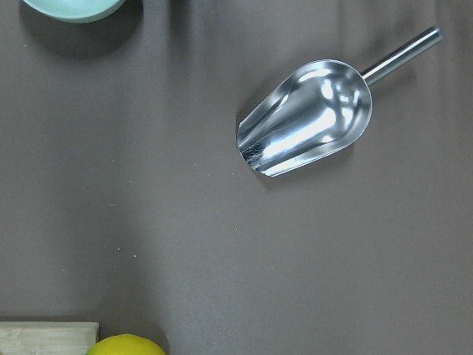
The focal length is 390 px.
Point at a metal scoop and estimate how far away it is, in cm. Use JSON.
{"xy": [305, 119], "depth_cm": 42.0}
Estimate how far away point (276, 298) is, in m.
0.441
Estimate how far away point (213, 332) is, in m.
0.437
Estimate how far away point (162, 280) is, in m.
0.434
